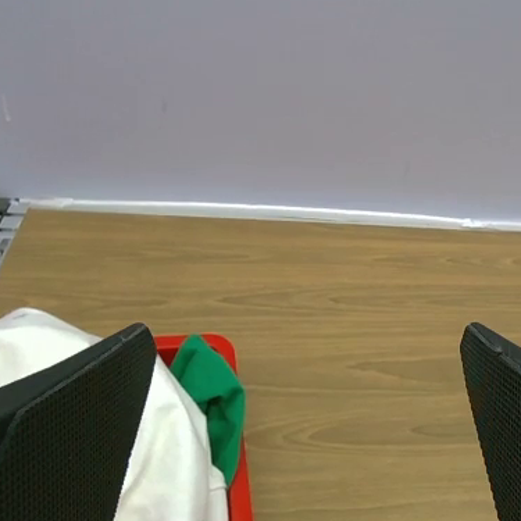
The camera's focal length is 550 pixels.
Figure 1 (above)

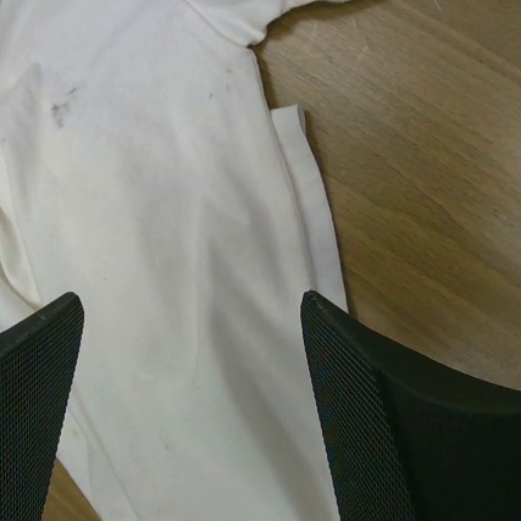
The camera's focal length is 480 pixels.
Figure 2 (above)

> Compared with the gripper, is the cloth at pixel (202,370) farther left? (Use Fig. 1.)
yes
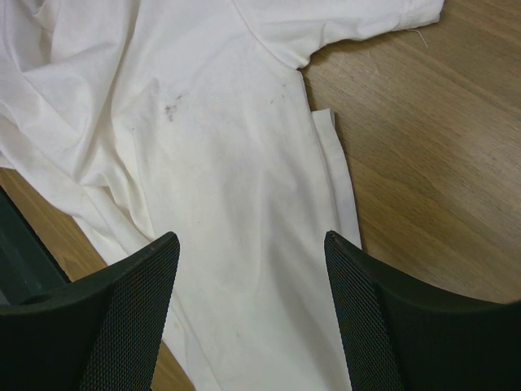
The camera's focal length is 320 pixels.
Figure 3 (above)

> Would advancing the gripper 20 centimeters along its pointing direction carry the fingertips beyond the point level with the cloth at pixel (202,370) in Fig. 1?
yes
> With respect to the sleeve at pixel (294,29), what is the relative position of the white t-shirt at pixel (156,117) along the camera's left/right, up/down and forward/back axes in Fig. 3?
10.5 centimeters to the left, 4.9 centimeters down and 4.1 centimeters forward
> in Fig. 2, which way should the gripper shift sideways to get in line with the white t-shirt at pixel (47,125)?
left
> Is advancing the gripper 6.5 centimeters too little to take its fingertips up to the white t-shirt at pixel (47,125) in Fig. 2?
yes
